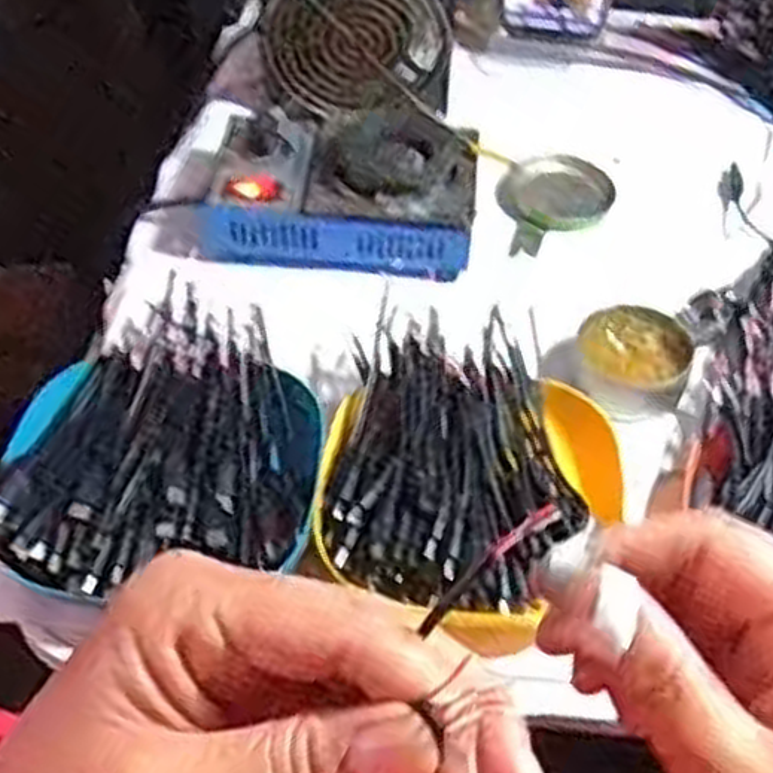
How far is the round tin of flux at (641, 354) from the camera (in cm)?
60.8
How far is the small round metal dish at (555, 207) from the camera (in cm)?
70.5
